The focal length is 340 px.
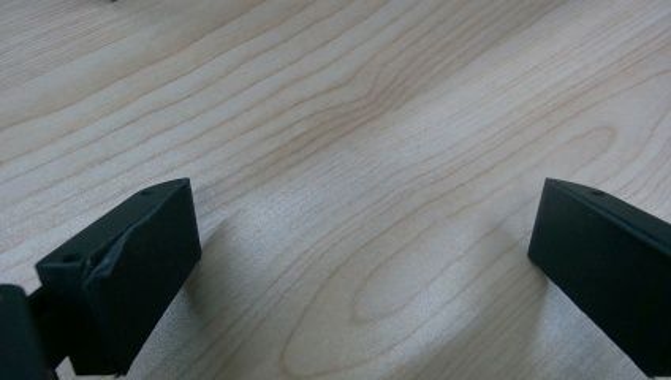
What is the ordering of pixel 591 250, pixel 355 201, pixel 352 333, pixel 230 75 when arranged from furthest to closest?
pixel 230 75, pixel 355 201, pixel 352 333, pixel 591 250

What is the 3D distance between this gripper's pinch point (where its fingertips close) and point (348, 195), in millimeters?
22

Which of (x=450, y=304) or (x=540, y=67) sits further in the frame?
(x=540, y=67)

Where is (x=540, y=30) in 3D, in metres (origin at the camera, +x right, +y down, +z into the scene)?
(0.107, -0.082, 0.176)

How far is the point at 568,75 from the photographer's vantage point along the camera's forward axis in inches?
6.41

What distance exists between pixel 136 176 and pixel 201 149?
27 millimetres

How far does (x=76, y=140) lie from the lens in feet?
0.468

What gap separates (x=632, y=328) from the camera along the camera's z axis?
7.1 centimetres

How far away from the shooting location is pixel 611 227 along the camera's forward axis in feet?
0.240

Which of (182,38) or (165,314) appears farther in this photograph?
(182,38)

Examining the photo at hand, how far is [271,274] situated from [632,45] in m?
0.208

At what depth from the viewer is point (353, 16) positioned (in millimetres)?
178

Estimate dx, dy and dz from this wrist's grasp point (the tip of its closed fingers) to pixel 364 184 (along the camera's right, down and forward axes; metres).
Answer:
(0.001, -0.009, 0.023)

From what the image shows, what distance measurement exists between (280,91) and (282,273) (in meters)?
0.082

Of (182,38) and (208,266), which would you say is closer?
(208,266)

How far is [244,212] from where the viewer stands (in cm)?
13.0

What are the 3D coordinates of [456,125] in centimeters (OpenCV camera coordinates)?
(5.3, -2.8, 14.9)

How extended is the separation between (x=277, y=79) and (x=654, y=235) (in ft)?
0.462

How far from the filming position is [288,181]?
0.136 meters

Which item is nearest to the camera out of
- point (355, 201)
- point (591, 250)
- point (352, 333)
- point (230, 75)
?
point (591, 250)

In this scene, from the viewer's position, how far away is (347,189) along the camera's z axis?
5.31 inches

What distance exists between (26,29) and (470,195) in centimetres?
22.6

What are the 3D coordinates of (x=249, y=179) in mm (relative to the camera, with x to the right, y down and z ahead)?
(-33, -4, 136)

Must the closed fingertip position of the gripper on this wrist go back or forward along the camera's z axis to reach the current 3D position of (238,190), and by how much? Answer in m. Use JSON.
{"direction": "forward", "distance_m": 0.021}

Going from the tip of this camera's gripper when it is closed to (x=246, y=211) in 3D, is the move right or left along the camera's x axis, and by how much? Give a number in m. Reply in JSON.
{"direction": "left", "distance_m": 0.044}

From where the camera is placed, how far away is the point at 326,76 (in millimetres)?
160
